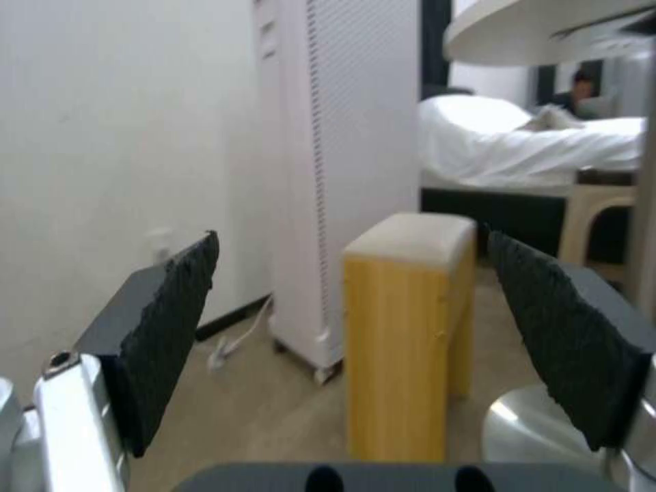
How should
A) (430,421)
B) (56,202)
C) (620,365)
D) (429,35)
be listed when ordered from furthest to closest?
(429,35) → (56,202) → (430,421) → (620,365)

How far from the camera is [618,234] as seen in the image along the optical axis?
1.164 metres

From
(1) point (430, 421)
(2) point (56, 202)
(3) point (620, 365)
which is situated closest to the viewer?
(3) point (620, 365)

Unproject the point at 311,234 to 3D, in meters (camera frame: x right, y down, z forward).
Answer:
(-0.055, -0.032, 1.013)

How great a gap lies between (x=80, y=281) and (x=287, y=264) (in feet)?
2.207

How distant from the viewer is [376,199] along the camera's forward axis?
114.4 centimetres

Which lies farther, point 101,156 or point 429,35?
point 429,35

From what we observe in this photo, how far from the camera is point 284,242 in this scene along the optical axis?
1123mm

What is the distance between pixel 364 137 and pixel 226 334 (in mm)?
861

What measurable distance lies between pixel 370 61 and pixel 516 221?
49.22 inches

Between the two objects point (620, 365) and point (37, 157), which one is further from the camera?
point (37, 157)

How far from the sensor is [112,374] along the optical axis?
69mm

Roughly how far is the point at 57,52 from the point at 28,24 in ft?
0.240

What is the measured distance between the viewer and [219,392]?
1.103m

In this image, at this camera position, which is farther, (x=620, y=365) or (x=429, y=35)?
(x=429, y=35)

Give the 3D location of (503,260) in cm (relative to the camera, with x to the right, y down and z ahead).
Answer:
(6.0, 0.3, 11.3)

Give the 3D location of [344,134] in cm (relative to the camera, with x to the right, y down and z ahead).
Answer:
(4.3, -26.0, 100.8)

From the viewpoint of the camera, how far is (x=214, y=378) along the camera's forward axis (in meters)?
1.170

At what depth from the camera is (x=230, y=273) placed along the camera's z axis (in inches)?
57.49

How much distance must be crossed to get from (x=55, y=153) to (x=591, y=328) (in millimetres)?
1302

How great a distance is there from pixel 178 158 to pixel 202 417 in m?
0.717

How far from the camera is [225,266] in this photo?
1440 millimetres

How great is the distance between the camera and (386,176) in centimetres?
116.3
